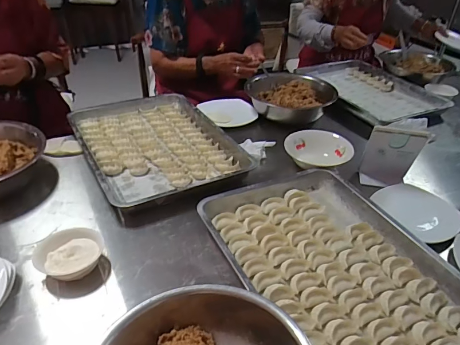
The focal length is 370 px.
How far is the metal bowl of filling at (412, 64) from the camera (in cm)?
146.5
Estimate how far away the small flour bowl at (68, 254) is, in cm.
64.6
